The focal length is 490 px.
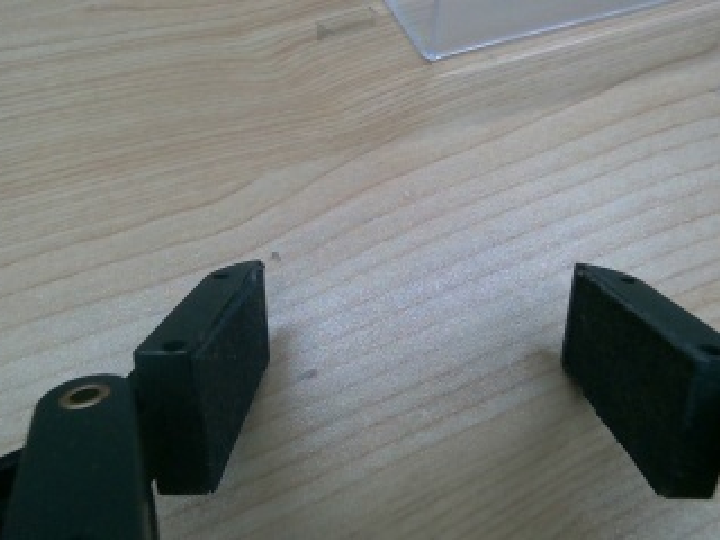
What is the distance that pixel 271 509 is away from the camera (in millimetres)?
118

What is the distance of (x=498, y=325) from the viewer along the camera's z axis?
151 millimetres

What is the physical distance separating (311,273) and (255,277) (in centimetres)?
5.3

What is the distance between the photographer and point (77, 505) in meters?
0.050

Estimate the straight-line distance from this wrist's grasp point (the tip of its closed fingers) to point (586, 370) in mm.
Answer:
42

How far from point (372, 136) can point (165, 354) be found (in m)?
0.137

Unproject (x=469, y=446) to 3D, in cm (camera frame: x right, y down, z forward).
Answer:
(3.0, 4.9, 13.4)

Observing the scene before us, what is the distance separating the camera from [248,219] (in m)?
0.165

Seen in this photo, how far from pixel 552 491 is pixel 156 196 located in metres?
0.152

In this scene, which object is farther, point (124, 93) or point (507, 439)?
point (124, 93)

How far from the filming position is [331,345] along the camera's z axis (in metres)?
0.141

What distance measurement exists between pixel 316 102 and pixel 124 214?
84mm

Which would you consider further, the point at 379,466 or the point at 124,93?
the point at 124,93

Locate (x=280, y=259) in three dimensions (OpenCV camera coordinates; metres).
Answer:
(-0.026, -0.003, 0.158)

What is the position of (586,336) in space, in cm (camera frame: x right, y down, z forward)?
(5.1, 1.5, 10.8)

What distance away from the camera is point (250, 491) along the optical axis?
0.111 metres

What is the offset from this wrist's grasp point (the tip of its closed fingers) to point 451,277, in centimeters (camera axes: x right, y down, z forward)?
(1.8, -0.5, 4.7)

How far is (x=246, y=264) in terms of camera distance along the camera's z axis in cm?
10.8

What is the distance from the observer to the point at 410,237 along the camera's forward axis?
16.6 cm

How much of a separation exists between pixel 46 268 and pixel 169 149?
2.36 inches

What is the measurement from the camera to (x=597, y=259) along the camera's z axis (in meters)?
0.166

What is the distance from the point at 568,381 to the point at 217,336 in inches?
3.91

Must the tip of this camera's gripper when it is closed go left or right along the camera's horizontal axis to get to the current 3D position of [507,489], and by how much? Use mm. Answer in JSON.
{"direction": "right", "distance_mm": 27}

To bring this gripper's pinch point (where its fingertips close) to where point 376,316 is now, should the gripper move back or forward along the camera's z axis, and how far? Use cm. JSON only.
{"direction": "forward", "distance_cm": 3.9}

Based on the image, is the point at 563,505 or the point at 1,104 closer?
the point at 563,505
